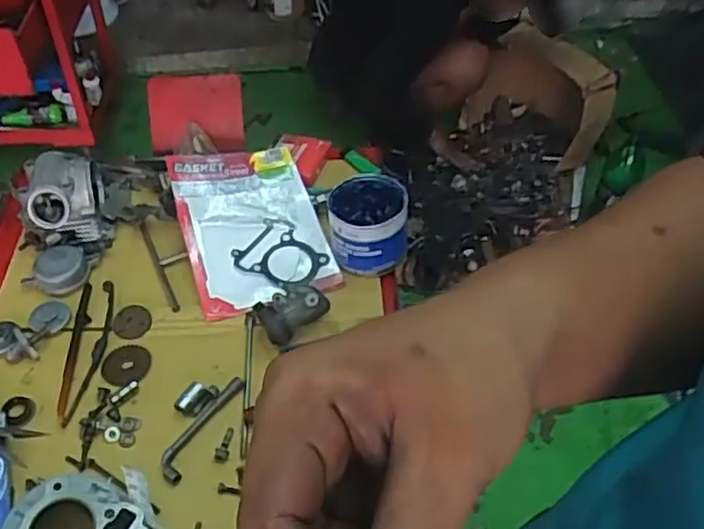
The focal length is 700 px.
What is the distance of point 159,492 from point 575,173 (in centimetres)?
181.1

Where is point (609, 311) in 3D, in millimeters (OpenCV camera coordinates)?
(101, 20, 297)

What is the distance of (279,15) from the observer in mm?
2677

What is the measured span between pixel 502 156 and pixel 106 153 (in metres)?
1.303

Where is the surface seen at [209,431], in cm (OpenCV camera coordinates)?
(-16.3, 18.9, 76.4)

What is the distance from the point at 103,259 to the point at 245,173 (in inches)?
9.62

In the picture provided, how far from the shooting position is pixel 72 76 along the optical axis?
2.111 m

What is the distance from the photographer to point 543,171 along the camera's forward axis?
87.06 inches

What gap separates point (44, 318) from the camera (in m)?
0.867

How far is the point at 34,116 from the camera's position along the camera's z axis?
2122mm

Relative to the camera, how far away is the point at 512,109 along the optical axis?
2.390 m

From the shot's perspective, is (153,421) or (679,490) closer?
(679,490)

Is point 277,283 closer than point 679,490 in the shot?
No

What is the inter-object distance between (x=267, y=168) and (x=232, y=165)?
0.056 metres

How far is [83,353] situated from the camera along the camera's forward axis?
33.30 inches

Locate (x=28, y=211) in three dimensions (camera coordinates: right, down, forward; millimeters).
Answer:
(-454, -75, 928)

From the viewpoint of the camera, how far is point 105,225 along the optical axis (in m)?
0.977

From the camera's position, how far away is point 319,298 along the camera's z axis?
2.803 feet

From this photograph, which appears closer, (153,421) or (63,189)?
(153,421)

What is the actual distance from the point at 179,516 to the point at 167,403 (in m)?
0.146

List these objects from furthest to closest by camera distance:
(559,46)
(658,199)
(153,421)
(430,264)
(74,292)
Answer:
1. (559,46)
2. (430,264)
3. (74,292)
4. (153,421)
5. (658,199)

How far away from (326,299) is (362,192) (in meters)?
0.165

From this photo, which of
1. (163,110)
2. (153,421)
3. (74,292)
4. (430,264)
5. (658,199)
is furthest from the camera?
(430,264)
